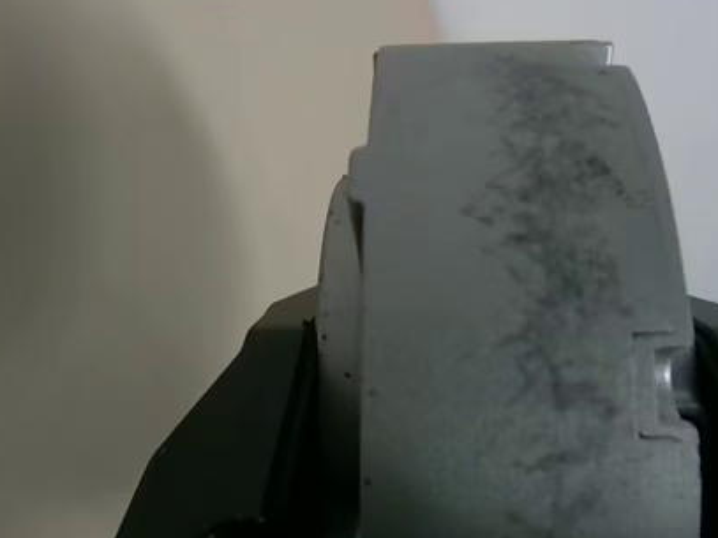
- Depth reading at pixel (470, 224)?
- 6.7 cm.
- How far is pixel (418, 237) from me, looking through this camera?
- 6.6 cm.
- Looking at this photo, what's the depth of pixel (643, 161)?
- 6.8 cm.
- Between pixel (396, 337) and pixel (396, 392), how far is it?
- 0.5 cm.
